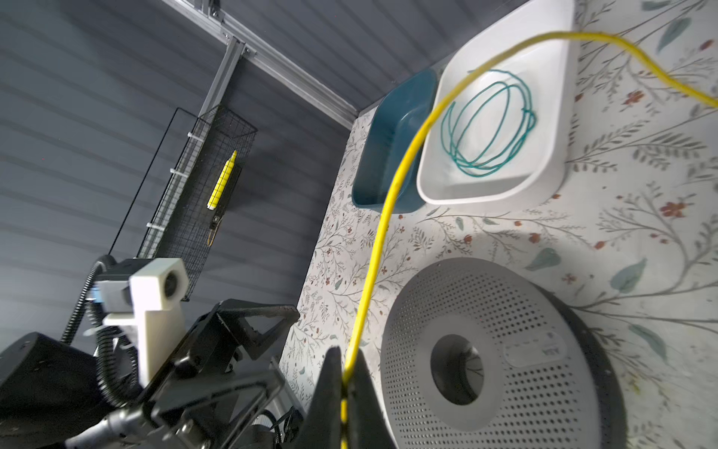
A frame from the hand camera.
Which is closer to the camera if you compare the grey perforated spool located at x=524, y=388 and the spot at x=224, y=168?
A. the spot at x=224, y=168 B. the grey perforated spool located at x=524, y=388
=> B. the grey perforated spool located at x=524, y=388
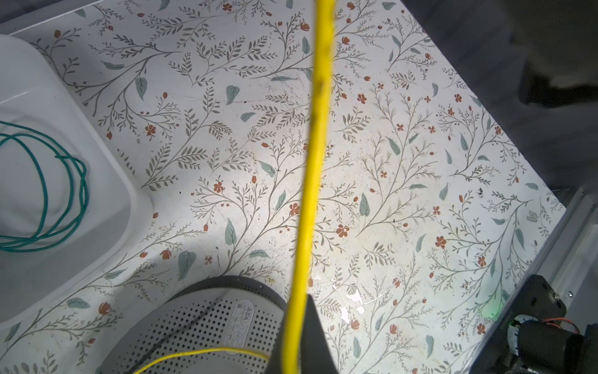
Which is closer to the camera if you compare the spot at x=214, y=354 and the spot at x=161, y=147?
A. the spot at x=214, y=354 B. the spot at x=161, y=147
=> A. the spot at x=214, y=354
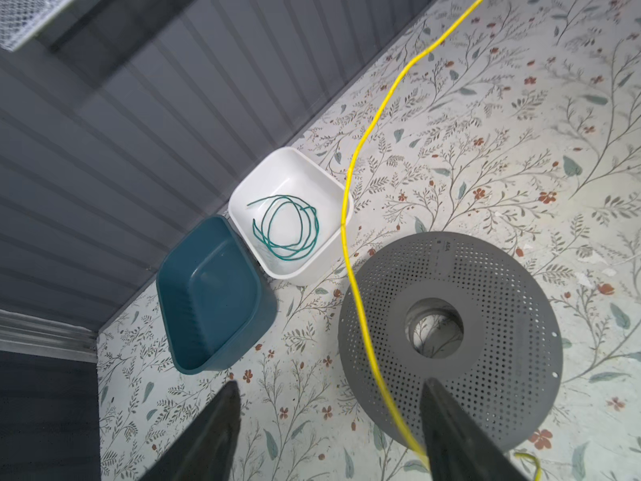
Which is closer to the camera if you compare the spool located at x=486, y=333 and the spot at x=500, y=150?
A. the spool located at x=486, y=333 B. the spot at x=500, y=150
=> A. the spool located at x=486, y=333
